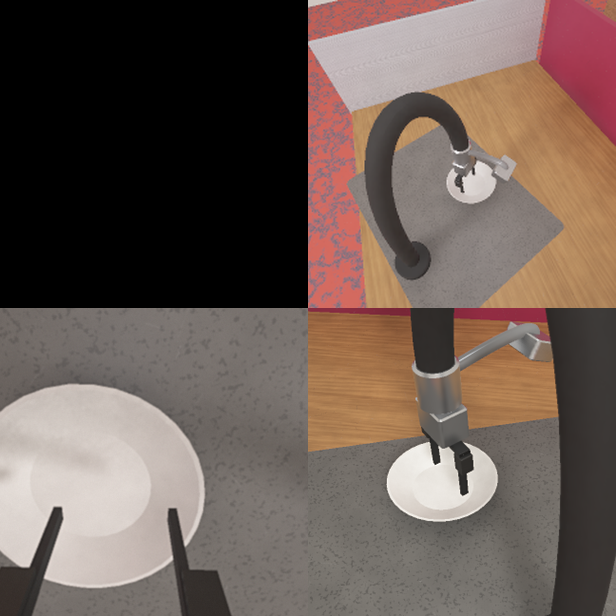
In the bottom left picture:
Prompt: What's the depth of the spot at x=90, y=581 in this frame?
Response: It's 22.0 cm away.

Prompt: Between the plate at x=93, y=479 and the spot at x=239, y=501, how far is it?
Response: About 10.5 cm.

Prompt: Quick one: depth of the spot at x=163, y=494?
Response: About 20.6 cm.

